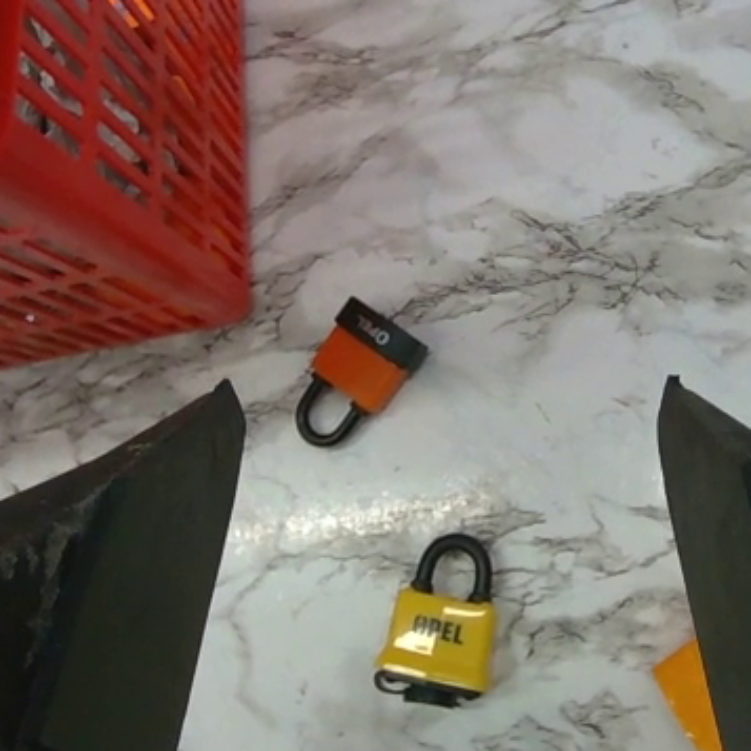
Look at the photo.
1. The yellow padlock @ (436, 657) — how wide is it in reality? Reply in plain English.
For the yellow padlock @ (436, 657), the width is 4.4 centimeters.
